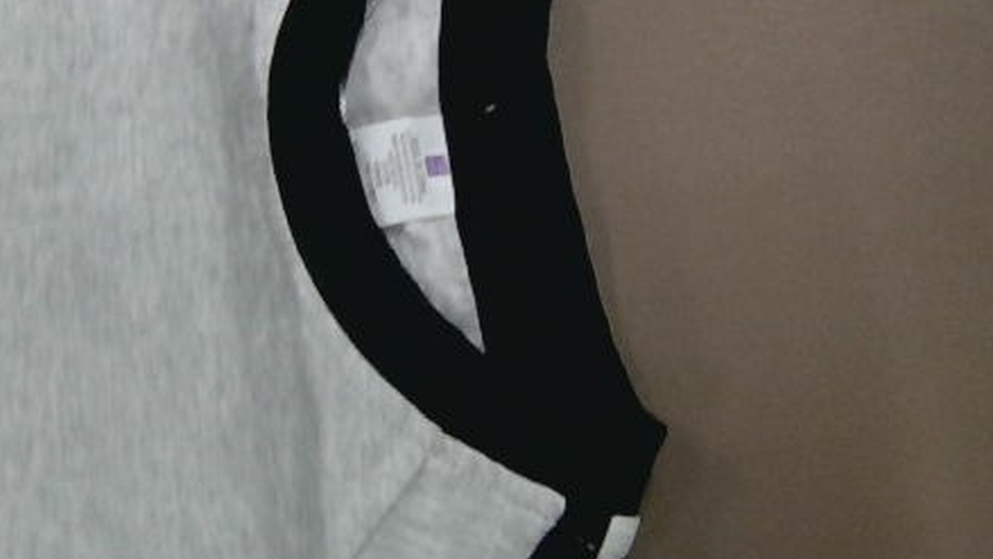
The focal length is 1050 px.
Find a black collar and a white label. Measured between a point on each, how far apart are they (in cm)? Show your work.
Black collar: at (304, 105), depth ~ 26.0 cm
White label: at (401, 179), depth ~ 25.4 cm
Difference across the image ~ 3.1 cm
Depth difference = 26.0 - 25.4 = 0.6 cm
Distance = sqrt(difference across the image**2 + depth difference**2) = sqrt(3.1**2 + 0.6**2) = 3.2 cm
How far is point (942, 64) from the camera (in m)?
0.254
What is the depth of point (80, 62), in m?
0.268
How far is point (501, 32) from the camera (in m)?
0.262
